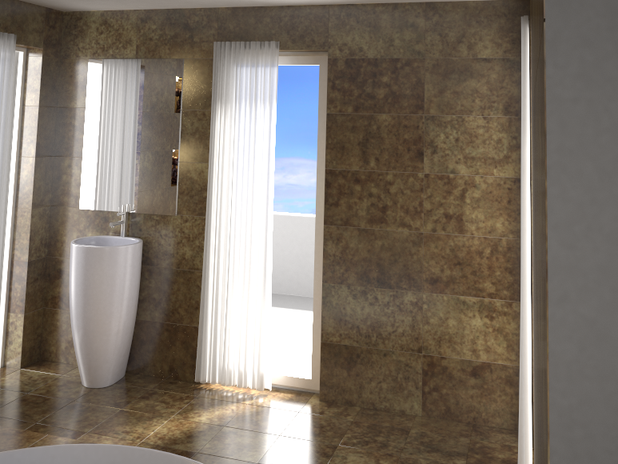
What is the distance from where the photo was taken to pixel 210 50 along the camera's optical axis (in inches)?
182

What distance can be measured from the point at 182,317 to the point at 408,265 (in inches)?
62.2

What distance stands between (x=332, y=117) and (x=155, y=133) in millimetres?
1289

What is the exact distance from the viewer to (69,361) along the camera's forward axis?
5.25 meters

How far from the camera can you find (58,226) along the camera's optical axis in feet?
16.9

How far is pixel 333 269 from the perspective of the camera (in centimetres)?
457

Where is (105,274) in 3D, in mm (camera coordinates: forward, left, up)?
(4609, 1289, -254)

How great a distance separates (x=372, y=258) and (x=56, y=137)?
2472mm

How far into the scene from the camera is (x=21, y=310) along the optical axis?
16.7 feet

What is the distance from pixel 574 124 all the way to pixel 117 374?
4.75 meters

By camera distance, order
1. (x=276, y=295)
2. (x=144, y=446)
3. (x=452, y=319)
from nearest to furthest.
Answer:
(x=144, y=446) < (x=452, y=319) < (x=276, y=295)

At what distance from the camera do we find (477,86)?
4.14 m

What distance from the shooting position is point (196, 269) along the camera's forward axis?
16.0 ft

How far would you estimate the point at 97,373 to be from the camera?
189 inches

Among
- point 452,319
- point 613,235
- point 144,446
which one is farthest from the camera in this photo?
point 452,319

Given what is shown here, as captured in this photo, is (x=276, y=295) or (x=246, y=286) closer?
(x=246, y=286)

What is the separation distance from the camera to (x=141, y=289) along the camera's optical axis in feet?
16.4

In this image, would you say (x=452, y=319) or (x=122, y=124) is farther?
(x=122, y=124)

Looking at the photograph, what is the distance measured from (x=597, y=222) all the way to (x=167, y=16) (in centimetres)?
463

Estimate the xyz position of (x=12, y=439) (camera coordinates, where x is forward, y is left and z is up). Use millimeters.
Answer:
(3811, 1463, -983)

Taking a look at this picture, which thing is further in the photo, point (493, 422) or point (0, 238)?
point (0, 238)

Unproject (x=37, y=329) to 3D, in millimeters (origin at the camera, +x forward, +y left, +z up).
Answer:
(5249, 1913, -653)

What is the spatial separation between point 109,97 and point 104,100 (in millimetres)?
51
